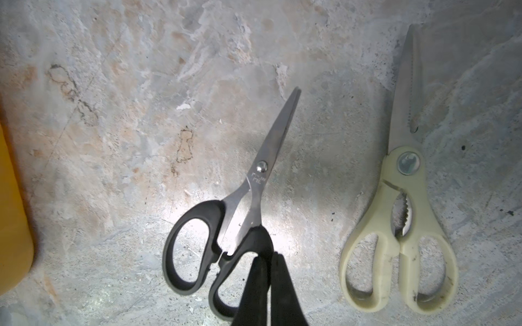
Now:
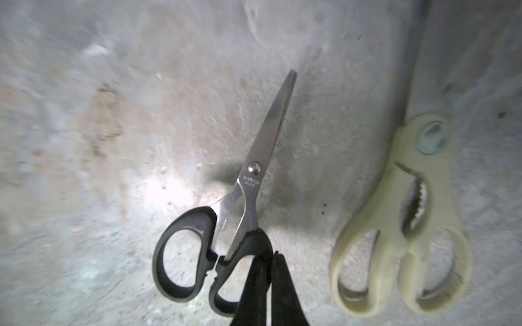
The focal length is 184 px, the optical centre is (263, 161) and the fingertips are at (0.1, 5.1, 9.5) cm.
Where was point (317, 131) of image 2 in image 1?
[326, 157]
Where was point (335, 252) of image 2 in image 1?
[343, 253]
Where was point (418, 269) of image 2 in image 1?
[412, 269]
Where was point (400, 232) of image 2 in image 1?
[392, 235]
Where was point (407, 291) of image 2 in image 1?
[405, 290]
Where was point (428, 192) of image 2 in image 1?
[411, 204]
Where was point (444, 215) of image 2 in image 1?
[427, 222]
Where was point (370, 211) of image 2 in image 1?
[367, 218]
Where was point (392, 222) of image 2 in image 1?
[385, 227]
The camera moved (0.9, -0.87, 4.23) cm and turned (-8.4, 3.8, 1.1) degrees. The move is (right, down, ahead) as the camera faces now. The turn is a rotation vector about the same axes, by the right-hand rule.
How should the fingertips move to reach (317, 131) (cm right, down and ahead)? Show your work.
Same point in image 1: (326, 157)
Lens distortion: small
With the camera's turn undone = (326, 157) rotated by (8.4, -3.8, -1.1) degrees = (313, 129)
Shift in x = 313 − 317 = -4 px, too small to triangulate
Depth ≈ 9.9 cm
Right of the camera = (x − centre x) × depth ÷ focal length = (317 − 263) × 9.9 ÷ 184 = 2.9 cm
Down from the camera = (y − centre y) × depth ÷ focal length = (131 − 161) × 9.9 ÷ 184 = -1.6 cm
From the fingertips = (right, down, depth) − fingertips = (2.9, -1.6, 9.9) − (0.1, 5.1, 9.5) = (2.8, -6.7, 0.4) cm
Between the fingers? no
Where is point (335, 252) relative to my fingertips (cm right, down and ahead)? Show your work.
Same point in image 1: (343, 253)
Lens distortion: small
With the camera's turn undone = (343, 253) rotated by (8.4, -3.8, -1.1) degrees = (326, 218)
Shift in y = 218 − 252 = -34 px
Pixels from centre = 218 − 161 = 57 px
Depth = (focal length × move down − pixels from centre × move ahead) ÷ shift = (184 × (-0.87) − 57 × 4.23) ÷ (-34) = (-160.08 − 241.11) ÷ (-34) = -401.19 ÷ (-34) = 11.8 cm
Right of the camera ≈ 4.7 cm
Down from the camera ≈ 5.5 cm
From the fingertips = (right, down, depth) − fingertips = (4.7, 5.5, 11.8) − (0.1, 5.1, 9.5) = (4.6, 0.4, 2.3) cm
Between the fingers? no
